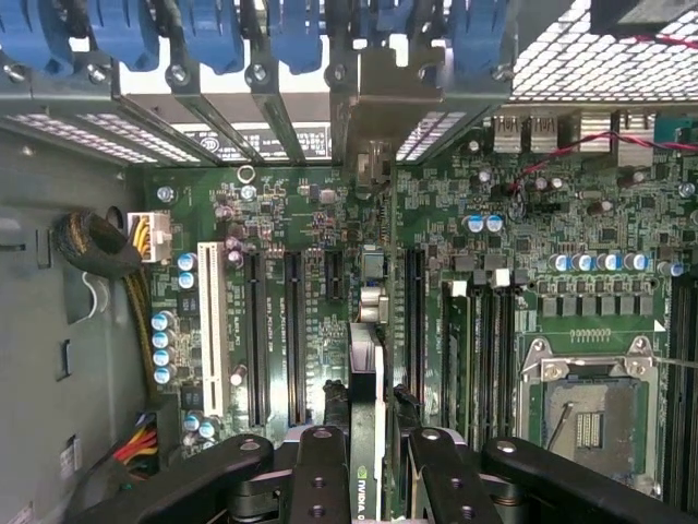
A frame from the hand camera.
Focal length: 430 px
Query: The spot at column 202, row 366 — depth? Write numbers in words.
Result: Two hundred twelve millimetres
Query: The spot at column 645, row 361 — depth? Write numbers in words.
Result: Two hundred twenty-eight millimetres
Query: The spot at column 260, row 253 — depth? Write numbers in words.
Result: Two hundred eighteen millimetres
